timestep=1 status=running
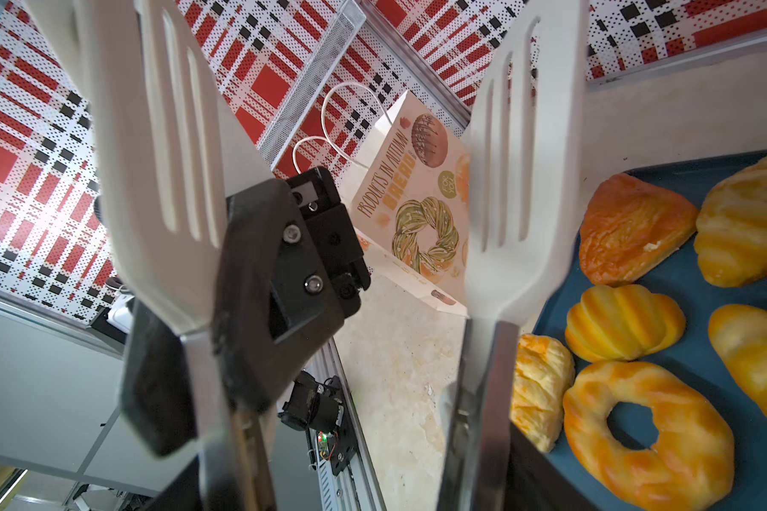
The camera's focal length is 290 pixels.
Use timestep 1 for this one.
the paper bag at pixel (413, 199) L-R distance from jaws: 7.3 cm to the right.
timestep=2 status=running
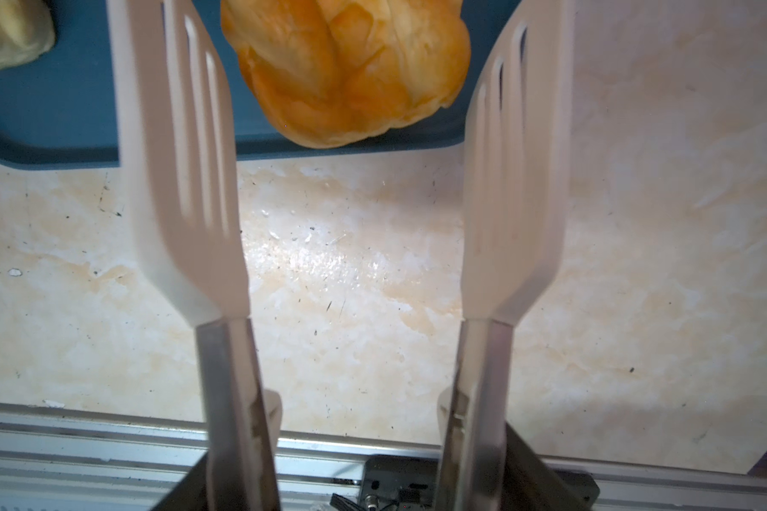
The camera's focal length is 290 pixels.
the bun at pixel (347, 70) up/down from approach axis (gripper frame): 9.4 cm up.
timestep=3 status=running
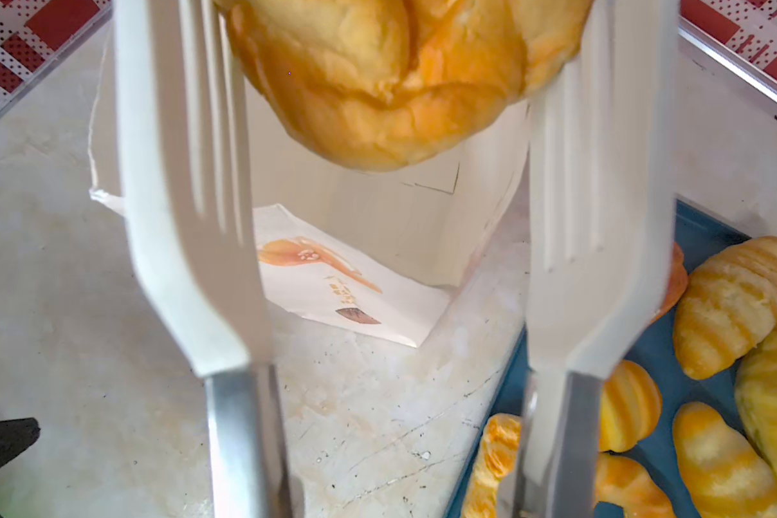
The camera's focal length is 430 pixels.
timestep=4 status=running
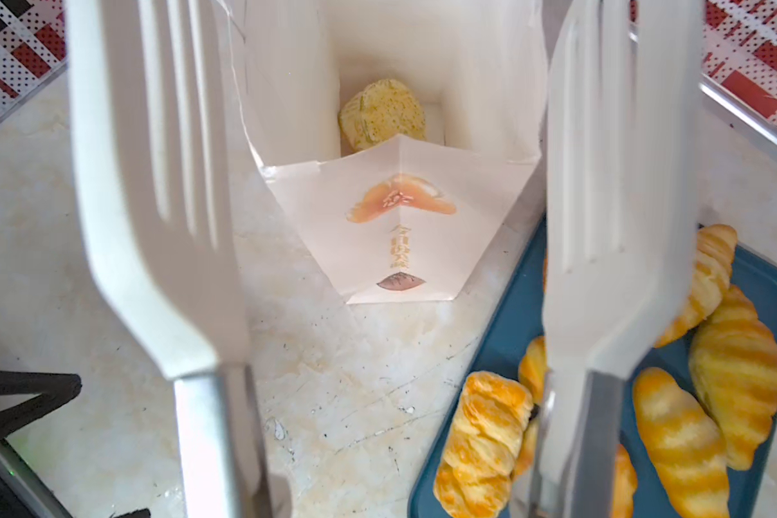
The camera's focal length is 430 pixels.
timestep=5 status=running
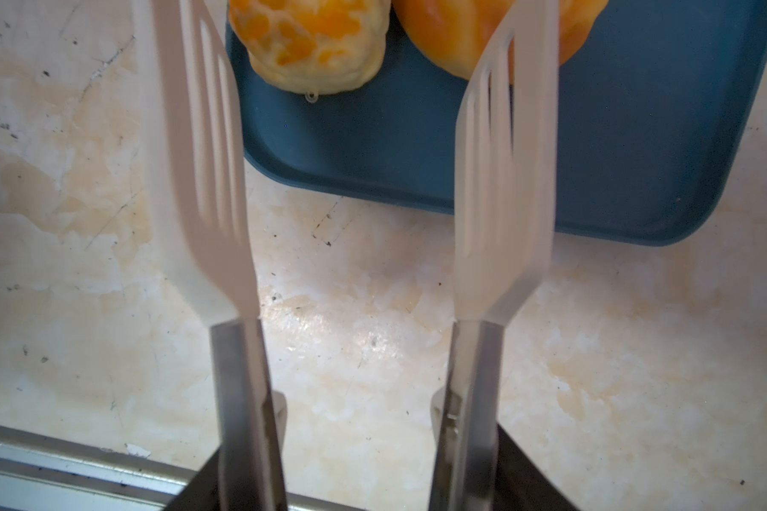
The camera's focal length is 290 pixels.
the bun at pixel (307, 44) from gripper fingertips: 11.9 cm.
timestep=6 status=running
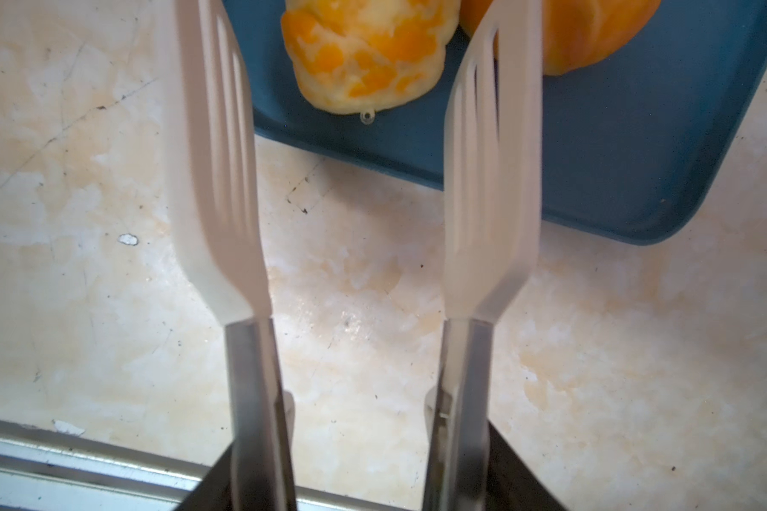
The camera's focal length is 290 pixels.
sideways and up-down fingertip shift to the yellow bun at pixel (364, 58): 0.2 cm to the right, 9.8 cm up.
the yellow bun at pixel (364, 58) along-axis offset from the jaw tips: 5.5 cm.
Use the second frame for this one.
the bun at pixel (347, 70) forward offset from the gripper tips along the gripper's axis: 5.2 cm.
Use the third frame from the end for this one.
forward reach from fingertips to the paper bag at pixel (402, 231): 16.7 cm.
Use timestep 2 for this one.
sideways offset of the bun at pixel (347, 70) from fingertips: 0.4 cm to the left.
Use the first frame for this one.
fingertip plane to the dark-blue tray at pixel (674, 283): 16.7 cm.
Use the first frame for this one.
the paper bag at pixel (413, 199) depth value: 39.1 cm.
